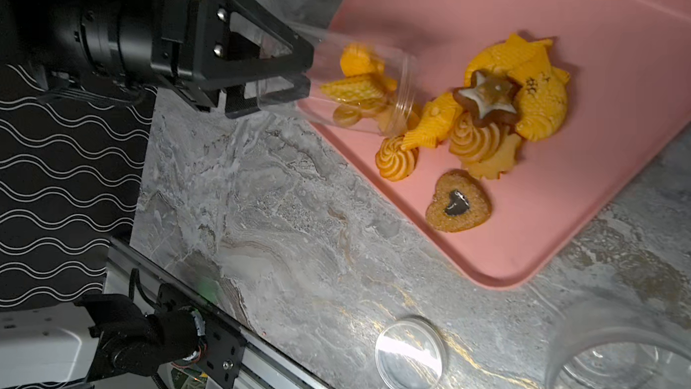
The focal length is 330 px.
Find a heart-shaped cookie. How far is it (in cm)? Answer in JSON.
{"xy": [460, 207], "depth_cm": 28.2}
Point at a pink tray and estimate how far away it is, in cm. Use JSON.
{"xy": [649, 48], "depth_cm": 22.8}
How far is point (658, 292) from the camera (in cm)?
22.2
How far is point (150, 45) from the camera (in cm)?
22.3
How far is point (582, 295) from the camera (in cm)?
24.5
